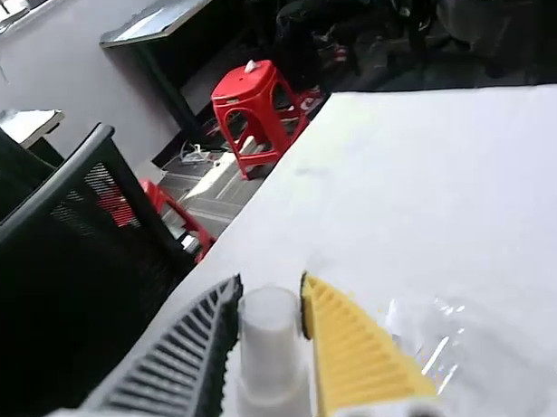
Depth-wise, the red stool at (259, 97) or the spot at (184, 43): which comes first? The red stool at (259, 97)
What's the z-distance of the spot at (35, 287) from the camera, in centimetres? 52 centimetres
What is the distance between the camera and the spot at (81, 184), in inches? 21 inches
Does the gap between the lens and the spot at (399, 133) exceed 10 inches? Yes
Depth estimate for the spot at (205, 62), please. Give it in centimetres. 260 centimetres
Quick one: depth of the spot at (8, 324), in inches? 20 inches
